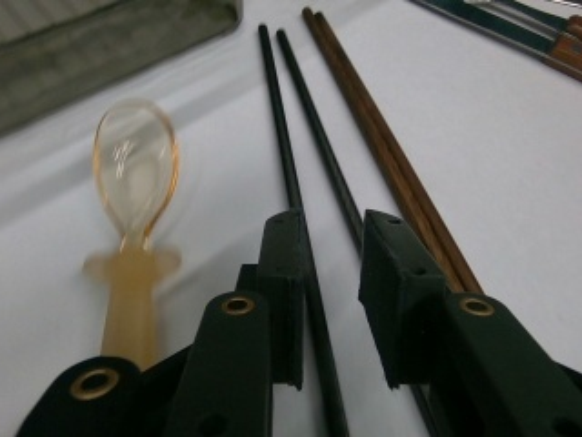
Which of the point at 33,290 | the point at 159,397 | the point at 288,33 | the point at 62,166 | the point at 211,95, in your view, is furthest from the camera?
the point at 288,33

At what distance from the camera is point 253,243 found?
0.451 feet

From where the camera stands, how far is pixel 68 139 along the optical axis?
149 mm

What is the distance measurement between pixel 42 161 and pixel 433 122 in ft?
0.513

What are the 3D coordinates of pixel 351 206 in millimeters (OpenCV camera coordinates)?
(23, -4, 146)

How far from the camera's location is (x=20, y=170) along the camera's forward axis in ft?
0.461

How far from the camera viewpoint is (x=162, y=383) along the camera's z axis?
0.205 feet

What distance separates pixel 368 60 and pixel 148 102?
101 mm

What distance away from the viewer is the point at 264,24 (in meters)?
0.186

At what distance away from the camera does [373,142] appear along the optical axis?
0.523ft

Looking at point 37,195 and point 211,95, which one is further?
point 211,95

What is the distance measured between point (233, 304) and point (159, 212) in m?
0.072

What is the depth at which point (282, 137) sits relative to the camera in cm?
15.8

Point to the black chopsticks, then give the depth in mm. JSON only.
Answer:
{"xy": [290, 170], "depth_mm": 151}

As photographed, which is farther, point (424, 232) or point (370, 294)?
point (424, 232)

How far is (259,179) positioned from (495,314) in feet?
0.327

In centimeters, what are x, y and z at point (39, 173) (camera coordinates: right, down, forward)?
(-8.9, -1.6, 14.1)

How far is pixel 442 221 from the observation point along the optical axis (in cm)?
14.5

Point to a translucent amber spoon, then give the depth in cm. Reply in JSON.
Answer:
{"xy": [131, 192], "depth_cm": 14.1}
